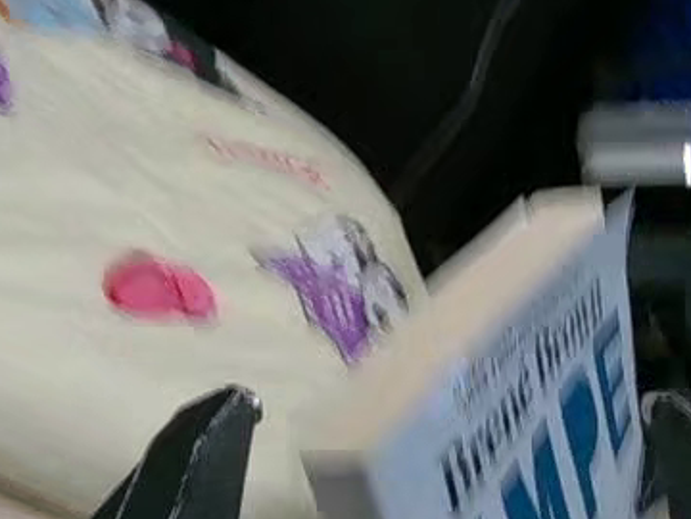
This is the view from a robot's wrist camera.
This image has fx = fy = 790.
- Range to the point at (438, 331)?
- 167 mm
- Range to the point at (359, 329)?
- 585 mm
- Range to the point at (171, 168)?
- 649 mm
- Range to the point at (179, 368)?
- 462 mm
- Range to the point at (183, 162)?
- 668 mm
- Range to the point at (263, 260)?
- 596 mm
